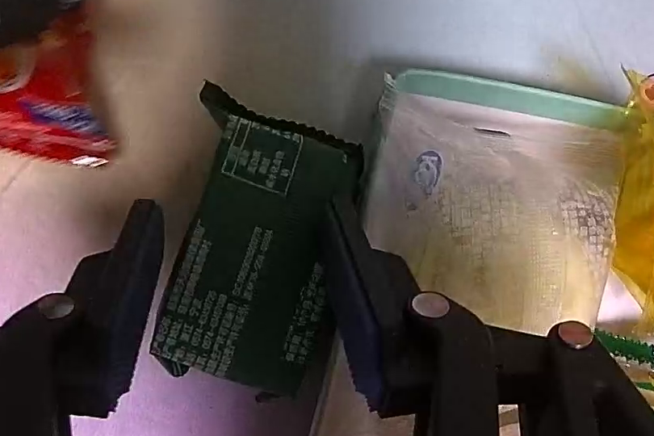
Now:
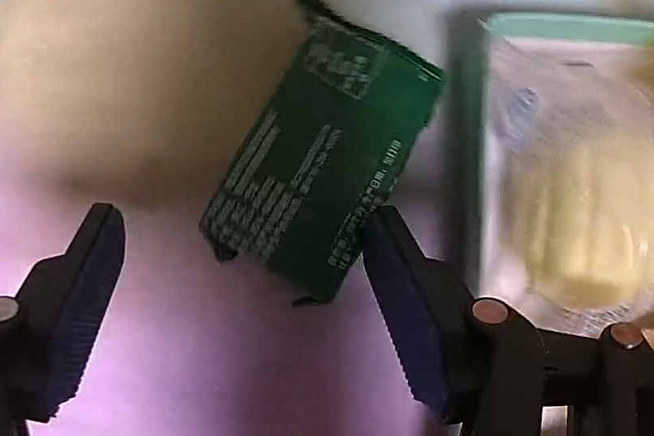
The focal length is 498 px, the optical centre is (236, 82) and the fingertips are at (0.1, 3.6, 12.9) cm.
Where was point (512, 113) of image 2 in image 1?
[405, 177]
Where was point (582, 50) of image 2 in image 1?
[502, 119]
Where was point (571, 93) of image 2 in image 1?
[475, 163]
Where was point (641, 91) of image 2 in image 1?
[558, 172]
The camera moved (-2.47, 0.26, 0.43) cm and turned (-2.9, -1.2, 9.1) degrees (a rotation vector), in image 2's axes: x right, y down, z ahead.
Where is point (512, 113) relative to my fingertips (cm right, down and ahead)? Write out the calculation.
In image 1: (405, 177)
Lens distortion: too large to triangulate
Depth by eye ≈ 12.5 cm
Right of the camera ≈ 7.8 cm
Down from the camera ≈ 0.9 cm
From the fingertips = (right, down, depth) − fingertips = (7.8, 0.9, 12.5) − (0.1, 3.6, 12.9) = (7.7, -2.7, -0.4) cm
Is that point where the fingertips would close? no
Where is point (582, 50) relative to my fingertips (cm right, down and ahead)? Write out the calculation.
In image 1: (502, 119)
Lens distortion: too large to triangulate
Depth by eye ≈ 13.1 cm
Right of the camera ≈ 11.1 cm
Down from the camera ≈ -1.0 cm
From the fingertips = (right, down, depth) − fingertips = (11.1, -1.0, 13.1) − (0.1, 3.6, 12.9) = (11.0, -4.6, 0.2) cm
Is that point where the fingertips would close? no
